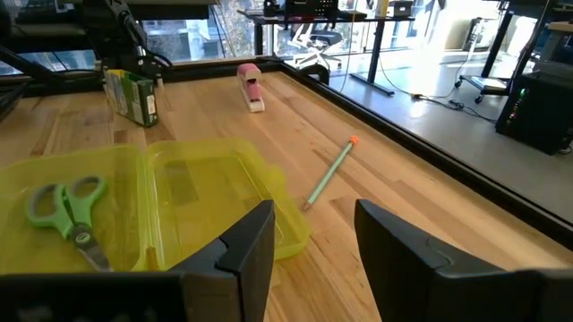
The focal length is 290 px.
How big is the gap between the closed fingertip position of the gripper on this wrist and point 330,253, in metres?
0.189

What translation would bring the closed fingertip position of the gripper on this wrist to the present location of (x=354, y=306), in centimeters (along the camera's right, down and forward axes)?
(4.2, 10.0, 12.7)

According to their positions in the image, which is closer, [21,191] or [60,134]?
[21,191]

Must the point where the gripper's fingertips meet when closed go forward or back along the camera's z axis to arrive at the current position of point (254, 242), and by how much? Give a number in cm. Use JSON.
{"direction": "back", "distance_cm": 3.8}

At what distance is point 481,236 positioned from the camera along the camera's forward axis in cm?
31.0

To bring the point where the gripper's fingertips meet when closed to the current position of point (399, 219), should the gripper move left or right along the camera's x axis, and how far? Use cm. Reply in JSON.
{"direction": "right", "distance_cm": 2.2}

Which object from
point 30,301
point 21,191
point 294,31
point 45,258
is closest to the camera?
point 30,301

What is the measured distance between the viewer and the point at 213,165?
40.0 centimetres

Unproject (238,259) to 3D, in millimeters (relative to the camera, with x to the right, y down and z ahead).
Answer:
(-11, 21, 63)

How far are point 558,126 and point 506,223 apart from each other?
2.730 metres

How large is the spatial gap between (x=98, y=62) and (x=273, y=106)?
47.4cm

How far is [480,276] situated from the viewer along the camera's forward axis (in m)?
0.046

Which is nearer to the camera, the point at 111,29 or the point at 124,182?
the point at 124,182

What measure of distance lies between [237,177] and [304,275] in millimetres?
168

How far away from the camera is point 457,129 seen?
8.764 ft

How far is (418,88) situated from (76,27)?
342.1cm

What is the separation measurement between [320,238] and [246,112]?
1.103 ft

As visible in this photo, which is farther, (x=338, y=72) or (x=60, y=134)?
(x=338, y=72)

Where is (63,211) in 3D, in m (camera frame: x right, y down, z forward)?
(-0.235, 0.052, 0.296)

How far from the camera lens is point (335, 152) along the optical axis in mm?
447

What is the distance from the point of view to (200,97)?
0.615 m

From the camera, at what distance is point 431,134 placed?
2.558 meters

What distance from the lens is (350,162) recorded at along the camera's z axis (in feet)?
1.397

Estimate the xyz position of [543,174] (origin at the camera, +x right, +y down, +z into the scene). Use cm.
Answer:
(182.7, 9.7, 207.5)

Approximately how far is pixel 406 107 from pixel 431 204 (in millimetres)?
2978

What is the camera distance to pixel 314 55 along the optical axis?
11.593 feet

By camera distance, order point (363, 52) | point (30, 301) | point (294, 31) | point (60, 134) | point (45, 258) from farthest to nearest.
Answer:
point (363, 52)
point (294, 31)
point (60, 134)
point (45, 258)
point (30, 301)
